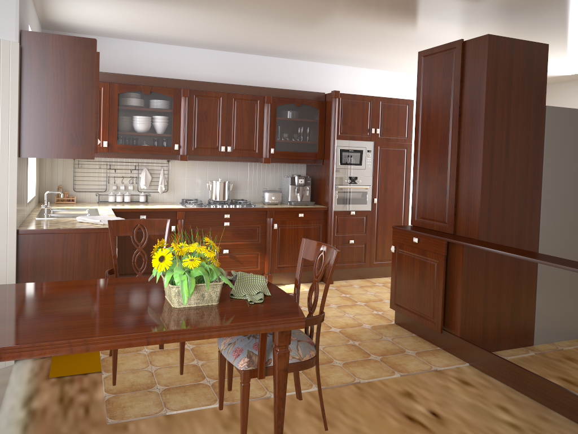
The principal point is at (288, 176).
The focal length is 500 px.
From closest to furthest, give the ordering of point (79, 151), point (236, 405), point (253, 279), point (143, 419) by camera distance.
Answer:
point (253, 279) < point (143, 419) < point (236, 405) < point (79, 151)

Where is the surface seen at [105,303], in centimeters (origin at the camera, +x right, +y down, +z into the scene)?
(-67, 46, 181)

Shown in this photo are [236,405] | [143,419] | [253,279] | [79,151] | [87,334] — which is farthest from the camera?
[79,151]

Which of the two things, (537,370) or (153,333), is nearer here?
(153,333)

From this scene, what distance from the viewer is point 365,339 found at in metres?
3.67

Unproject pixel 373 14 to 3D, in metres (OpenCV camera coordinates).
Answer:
(0.66, -1.26, 3.88)

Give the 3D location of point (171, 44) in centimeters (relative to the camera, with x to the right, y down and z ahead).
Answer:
(-121, -137, 517)

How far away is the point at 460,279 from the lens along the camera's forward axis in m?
3.38

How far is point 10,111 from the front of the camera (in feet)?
9.72

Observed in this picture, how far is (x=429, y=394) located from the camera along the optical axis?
2.85m

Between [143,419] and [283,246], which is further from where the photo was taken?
[283,246]

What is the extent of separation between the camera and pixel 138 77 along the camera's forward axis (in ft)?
15.2

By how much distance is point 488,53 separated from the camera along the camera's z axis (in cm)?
336

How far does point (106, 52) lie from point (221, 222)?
203 cm

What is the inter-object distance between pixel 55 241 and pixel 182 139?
6.07ft

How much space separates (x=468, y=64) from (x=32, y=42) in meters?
2.88

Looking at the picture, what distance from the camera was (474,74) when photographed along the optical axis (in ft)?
11.4

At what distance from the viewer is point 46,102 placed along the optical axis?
312 centimetres

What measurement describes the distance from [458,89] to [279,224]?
230 centimetres

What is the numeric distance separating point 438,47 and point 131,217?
2.99 metres

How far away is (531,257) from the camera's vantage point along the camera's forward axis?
2780 mm

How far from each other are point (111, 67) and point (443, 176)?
3353 millimetres

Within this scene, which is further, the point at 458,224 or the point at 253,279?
the point at 458,224
